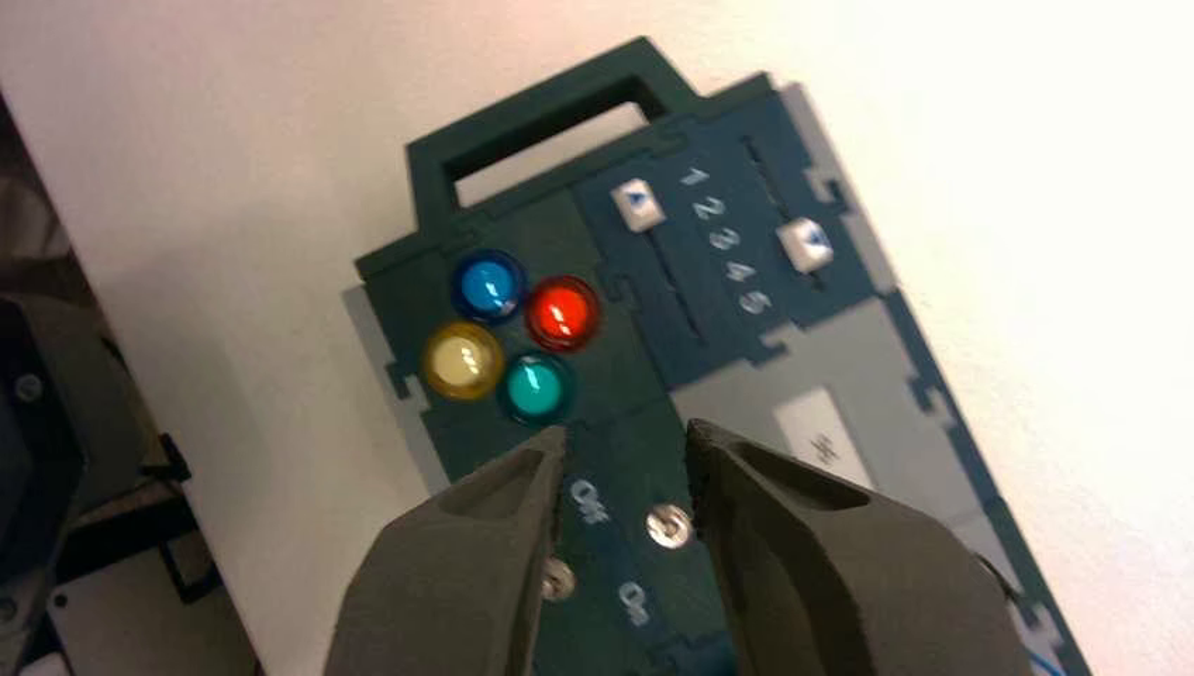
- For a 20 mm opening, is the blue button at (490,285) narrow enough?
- No.
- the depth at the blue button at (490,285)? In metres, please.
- 0.250 m.
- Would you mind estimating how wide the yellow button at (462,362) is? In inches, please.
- 1.3 in.
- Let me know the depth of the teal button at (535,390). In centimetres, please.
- 24.8 cm.
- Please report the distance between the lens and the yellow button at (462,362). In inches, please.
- 9.8 in.
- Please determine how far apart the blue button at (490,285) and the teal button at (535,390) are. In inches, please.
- 1.9 in.
